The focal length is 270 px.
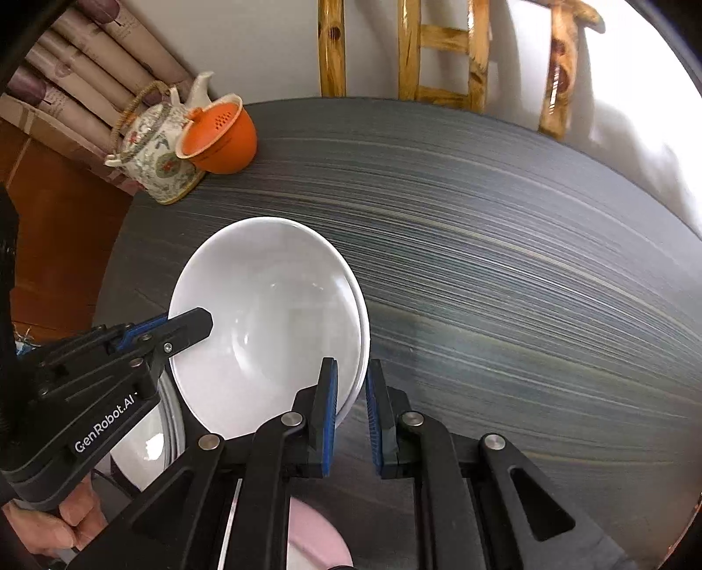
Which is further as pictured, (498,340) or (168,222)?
(168,222)

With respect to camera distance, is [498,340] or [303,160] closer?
[498,340]

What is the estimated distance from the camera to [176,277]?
261 millimetres

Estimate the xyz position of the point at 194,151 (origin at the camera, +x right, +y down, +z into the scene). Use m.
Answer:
(-0.153, -0.144, 0.208)

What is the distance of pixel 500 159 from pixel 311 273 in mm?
205

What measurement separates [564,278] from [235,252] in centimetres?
23.6

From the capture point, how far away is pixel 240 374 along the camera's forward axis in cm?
15.0

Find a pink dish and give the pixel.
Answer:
[316,539]

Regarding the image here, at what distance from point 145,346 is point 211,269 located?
0.182ft

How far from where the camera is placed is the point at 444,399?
0.176m

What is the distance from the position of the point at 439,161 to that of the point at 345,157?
0.293 ft

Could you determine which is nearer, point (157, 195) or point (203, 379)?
point (203, 379)

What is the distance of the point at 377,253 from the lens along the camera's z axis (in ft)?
0.689

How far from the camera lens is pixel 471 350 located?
7.01 inches

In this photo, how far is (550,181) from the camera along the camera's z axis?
0.603ft

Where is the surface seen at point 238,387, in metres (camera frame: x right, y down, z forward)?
(-0.064, 0.053, 0.143)

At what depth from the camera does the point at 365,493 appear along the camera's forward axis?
0.173 metres

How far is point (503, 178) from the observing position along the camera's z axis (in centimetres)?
19.6
